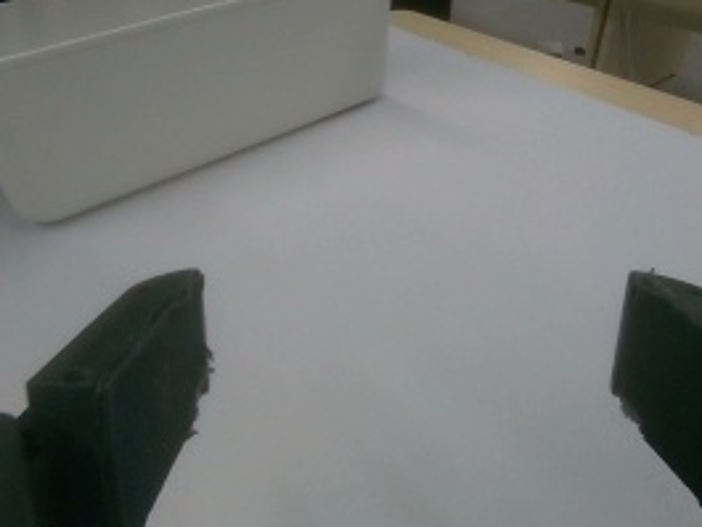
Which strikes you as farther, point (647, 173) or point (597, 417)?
point (647, 173)

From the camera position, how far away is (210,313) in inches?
10.24

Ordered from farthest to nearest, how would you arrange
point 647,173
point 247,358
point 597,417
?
point 647,173, point 247,358, point 597,417

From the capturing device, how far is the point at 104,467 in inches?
2.50

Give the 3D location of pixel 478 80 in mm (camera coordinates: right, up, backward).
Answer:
(98, 140, -440)

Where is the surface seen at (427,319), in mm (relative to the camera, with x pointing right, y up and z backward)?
(34, -25, -255)

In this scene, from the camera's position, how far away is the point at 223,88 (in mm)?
335

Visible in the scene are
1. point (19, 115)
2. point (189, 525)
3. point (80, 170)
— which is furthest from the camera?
point (80, 170)

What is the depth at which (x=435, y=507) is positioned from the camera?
0.624 ft

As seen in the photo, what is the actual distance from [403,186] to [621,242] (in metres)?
0.120

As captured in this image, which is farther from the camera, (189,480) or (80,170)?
(80,170)

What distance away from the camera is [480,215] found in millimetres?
311

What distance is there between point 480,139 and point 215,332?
0.715 ft

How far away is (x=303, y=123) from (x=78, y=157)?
144 millimetres

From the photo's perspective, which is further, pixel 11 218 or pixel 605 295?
pixel 11 218

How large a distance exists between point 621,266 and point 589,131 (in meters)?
0.136

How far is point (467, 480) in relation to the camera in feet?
0.644

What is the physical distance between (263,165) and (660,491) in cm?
26.7

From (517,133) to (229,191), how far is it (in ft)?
0.626

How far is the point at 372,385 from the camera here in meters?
0.229

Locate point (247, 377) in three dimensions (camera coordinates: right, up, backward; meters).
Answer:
(-0.042, -0.046, -0.234)

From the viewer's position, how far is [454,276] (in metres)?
0.276

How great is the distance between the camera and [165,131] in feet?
1.069
